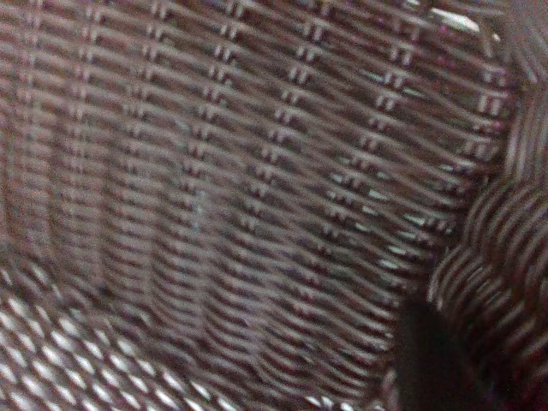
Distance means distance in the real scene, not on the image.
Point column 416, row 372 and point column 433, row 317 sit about 0.8in from each other.
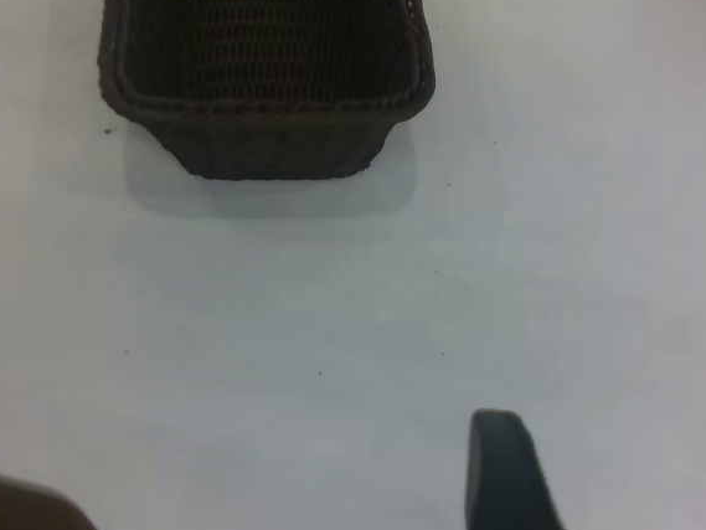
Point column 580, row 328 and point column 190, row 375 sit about 9.9in from each other.
